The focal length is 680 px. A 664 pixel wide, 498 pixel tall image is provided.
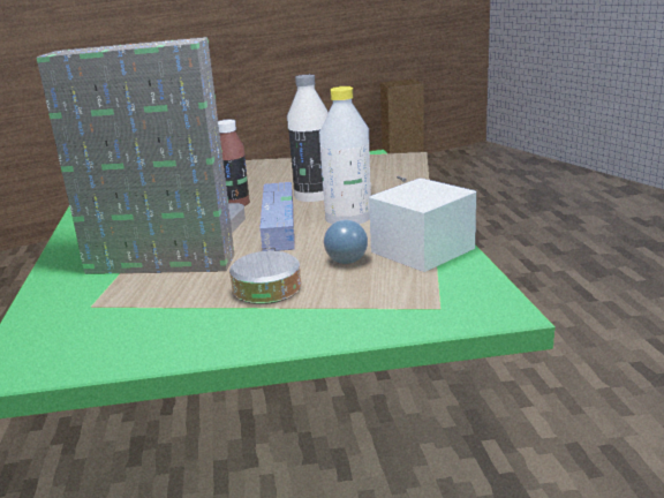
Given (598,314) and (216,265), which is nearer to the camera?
(216,265)

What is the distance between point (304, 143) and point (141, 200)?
1.057ft

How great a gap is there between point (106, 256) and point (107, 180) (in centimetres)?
10.8

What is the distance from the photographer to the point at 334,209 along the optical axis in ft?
3.29

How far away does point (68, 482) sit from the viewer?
64.45 inches

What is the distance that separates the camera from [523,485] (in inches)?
62.49

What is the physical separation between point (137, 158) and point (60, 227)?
0.34m

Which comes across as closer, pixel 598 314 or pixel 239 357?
pixel 239 357

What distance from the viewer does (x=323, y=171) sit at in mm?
998

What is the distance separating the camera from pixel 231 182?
1093mm

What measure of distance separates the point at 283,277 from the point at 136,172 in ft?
0.77

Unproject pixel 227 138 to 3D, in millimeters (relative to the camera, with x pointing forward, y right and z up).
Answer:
(1073, -166, 176)

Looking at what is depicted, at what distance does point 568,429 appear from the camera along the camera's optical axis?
5.785ft

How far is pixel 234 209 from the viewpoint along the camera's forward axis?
3.506 feet

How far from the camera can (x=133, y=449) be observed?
5.731 ft

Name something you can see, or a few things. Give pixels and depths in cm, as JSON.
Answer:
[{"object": "ball", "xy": [345, 241], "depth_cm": 85.0}, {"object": "box", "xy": [141, 156], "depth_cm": 82.6}, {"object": "bottle", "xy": [234, 164], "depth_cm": 108.4}]

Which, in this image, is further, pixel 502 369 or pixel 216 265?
pixel 502 369

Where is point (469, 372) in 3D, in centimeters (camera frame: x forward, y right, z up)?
(200.8, 39.4, -35.7)
